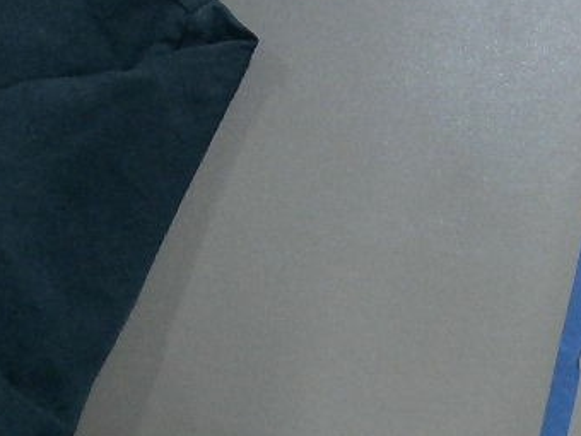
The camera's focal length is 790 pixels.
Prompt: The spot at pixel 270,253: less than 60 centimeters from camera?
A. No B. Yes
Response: B. Yes

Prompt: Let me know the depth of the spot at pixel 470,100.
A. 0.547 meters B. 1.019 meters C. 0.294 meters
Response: C. 0.294 meters

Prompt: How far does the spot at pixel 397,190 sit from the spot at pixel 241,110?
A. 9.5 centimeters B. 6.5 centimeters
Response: B. 6.5 centimeters

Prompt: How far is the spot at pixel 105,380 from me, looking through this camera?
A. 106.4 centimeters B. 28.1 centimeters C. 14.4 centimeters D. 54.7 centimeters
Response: B. 28.1 centimeters

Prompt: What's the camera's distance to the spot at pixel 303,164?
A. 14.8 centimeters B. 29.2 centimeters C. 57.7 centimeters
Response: B. 29.2 centimeters

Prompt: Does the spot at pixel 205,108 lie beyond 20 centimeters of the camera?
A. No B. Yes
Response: B. Yes

